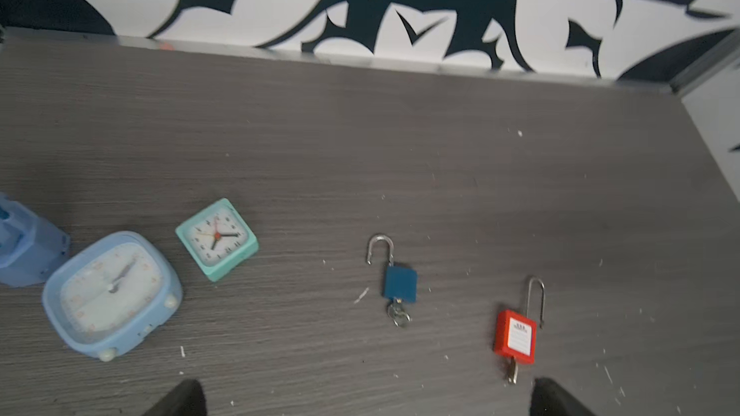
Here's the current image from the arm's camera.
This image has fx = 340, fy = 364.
- Suppose someone pokes the blue alarm clock at <113, 292> so it slides left in the picture; does it go toward the centre or away from the centre of the frame?
= away from the centre
- Looking through the back of a transparency of this image, is the blue padlock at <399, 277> on the right or left of the small teal clock at <216, 236>?
= left
- Looking through the camera, which side of the small teal clock at <216, 236> does the blue padlock not sit on, right or left?
= left
